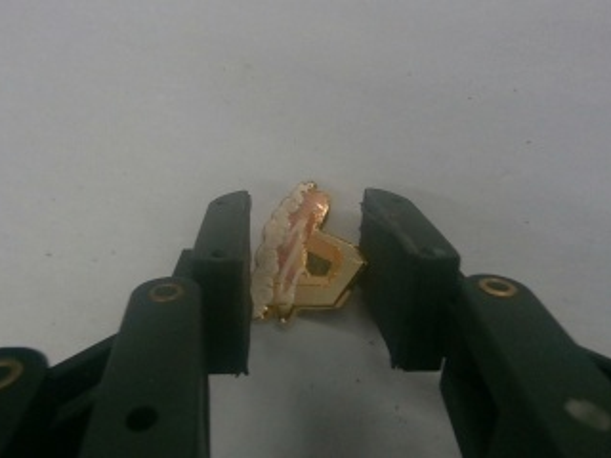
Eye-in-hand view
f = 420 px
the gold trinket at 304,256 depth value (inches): 4.1
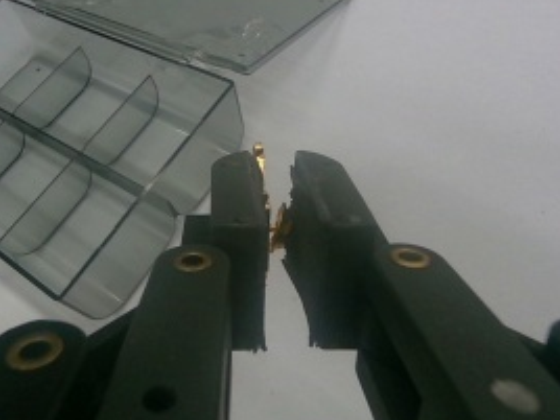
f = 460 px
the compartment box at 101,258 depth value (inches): 6.9
